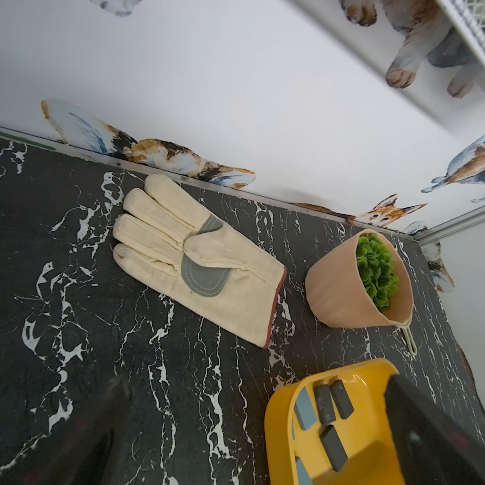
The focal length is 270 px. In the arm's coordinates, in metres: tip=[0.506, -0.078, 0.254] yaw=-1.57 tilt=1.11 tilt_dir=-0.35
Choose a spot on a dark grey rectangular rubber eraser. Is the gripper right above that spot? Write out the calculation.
Dark grey rectangular rubber eraser: pixel (330, 438)
Spot straight below the gripper: (120, 401)
Gap right in the picture ≈ 0.272 m
Gap up in the picture ≈ -0.039 m
Picture right, in the arm's axes = (cos(yaw), sin(yaw)) = (cos(-1.57), sin(-1.57)) = (0.001, -1.000)
Picture up, in the arm's axes = (-sin(yaw), cos(yaw)) = (1.000, 0.001)
Move = gap right × picture right + gap up × picture up = 0.272 × (0.001, -1.000) + (-0.039) × (1.000, 0.001) = (-0.039, -0.272) m
Target = tip + move = (0.506, -0.078) + (-0.039, -0.272) = (0.467, -0.350) m
Distance to move = √((-0.039)² + (-0.272)²) = 0.275 m
Lined up (within 0.02 m)? 0.275 ≥ 0.02, so no
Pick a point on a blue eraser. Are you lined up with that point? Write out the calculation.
Blue eraser: pixel (302, 416)
Spot straight below the gripper: (120, 401)
Gap right in the picture ≈ 0.225 m
Gap up in the picture ≈ -0.015 m
Picture right, in the arm's axes = (cos(yaw), sin(yaw)) = (cos(-1.57), sin(-1.57)) = (0.001, -1.000)
Picture up, in the arm's axes = (-sin(yaw), cos(yaw)) = (1.000, 0.001)
Move = gap right × picture right + gap up × picture up = 0.225 × (0.001, -1.000) + (-0.015) × (1.000, 0.001) = (-0.015, -0.225) m
Target = tip + move = (0.506, -0.078) + (-0.015, -0.225) = (0.491, -0.303) m
Distance to move = √((-0.015)² + (-0.225)²) = 0.225 m
Lined up (within 0.02 m)? 0.225 ≥ 0.02, so no
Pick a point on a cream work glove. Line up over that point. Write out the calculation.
Cream work glove: pixel (181, 251)
Spot straight below the gripper: (120, 401)
Gap right in the picture ≈ 0.033 m
Gap up in the picture ≈ 0.158 m
Picture right, in the arm's axes = (cos(yaw), sin(yaw)) = (cos(-1.57), sin(-1.57)) = (0.001, -1.000)
Picture up, in the arm's axes = (-sin(yaw), cos(yaw)) = (1.000, 0.001)
Move = gap right × picture right + gap up × picture up = 0.033 × (0.001, -1.000) + 0.158 × (1.000, 0.001) = (0.158, -0.033) m
Target = tip + move = (0.506, -0.078) + (0.158, -0.033) = (0.664, -0.111) m
Distance to move = √(0.158² + (-0.033)²) = 0.161 m
Already lined up (within 0.02 m)? 0.161 ≥ 0.02, so no
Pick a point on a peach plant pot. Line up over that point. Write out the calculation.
Peach plant pot: pixel (343, 307)
Spot straight below the gripper: (120, 401)
Gap right in the picture ≈ 0.247 m
Gap up in the picture ≈ 0.108 m
Picture right, in the arm's axes = (cos(yaw), sin(yaw)) = (cos(-1.57), sin(-1.57)) = (0.001, -1.000)
Picture up, in the arm's axes = (-sin(yaw), cos(yaw)) = (1.000, 0.001)
Move = gap right × picture right + gap up × picture up = 0.247 × (0.001, -1.000) + 0.108 × (1.000, 0.001) = (0.108, -0.247) m
Target = tip + move = (0.506, -0.078) + (0.108, -0.247) = (0.614, -0.325) m
Distance to move = √(0.108² + (-0.247)²) = 0.270 m
Already lined up (within 0.02 m)? 0.270 ≥ 0.02, so no
